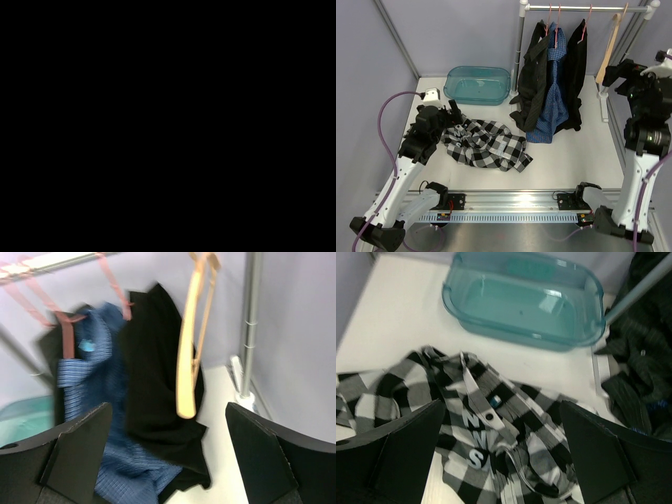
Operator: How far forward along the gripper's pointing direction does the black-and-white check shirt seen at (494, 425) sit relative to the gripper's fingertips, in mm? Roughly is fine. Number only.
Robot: 67
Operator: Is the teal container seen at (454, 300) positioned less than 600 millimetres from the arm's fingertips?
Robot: Yes
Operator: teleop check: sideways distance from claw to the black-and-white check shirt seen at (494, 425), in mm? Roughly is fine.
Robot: 15 to the left
